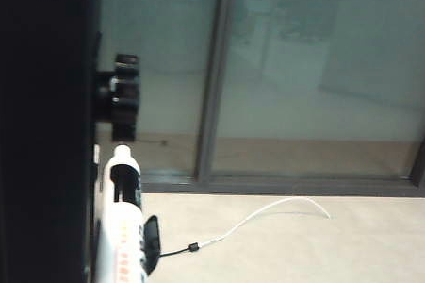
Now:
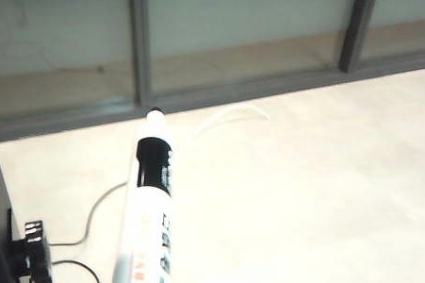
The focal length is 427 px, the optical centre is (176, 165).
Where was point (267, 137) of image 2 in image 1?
[325, 238]
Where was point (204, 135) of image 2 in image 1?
[257, 224]
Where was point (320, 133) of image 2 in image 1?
[385, 244]
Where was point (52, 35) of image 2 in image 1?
hidden
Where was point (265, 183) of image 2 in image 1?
out of view
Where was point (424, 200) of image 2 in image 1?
out of view
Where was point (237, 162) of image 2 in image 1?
[290, 258]
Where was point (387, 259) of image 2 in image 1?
out of view
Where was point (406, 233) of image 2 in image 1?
out of view
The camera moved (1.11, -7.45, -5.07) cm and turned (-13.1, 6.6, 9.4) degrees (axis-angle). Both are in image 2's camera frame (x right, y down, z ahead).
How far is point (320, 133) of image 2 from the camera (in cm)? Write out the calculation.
Same point in image 1: (385, 244)
Lens distortion: small
Corrected for the turn = (385, 244) rotated by (13.1, -6.6, -9.4) degrees = (328, 115)
Parallax in y = 115 - 133 = -18 px
Pixels from centre = 115 - 165 = -50 px
Depth = (focal length × move down - pixels from centre × move ahead) / parallax = (427 × (-7.45) - (-50) × (-5.07)) / (-18) = (-3181.15 - 253.5) / (-18) = -3434.65 / (-18) = 190.8 cm
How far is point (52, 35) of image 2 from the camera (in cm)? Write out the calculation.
Same point in image 1: hidden, so can't triangulate
Depth by eye ≈ 148.5 cm
